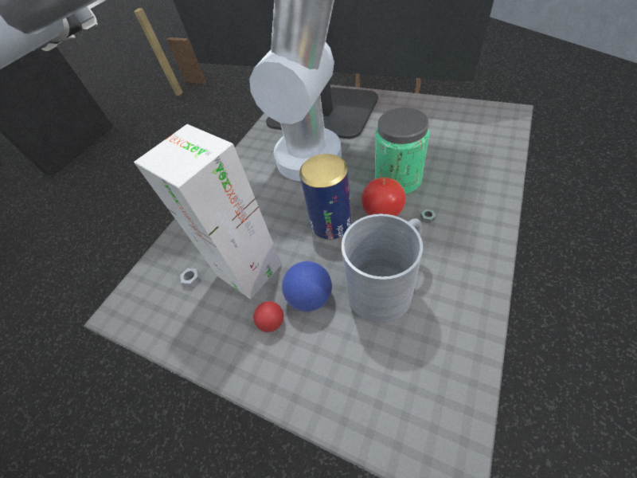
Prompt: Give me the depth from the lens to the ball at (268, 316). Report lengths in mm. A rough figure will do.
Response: around 413 mm

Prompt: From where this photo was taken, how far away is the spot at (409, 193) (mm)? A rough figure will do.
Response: around 556 mm

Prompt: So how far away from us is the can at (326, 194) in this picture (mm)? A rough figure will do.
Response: around 435 mm

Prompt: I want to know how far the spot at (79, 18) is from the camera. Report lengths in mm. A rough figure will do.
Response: around 515 mm

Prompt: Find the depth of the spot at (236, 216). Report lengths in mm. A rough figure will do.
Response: around 374 mm

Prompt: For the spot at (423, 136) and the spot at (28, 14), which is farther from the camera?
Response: the spot at (423, 136)

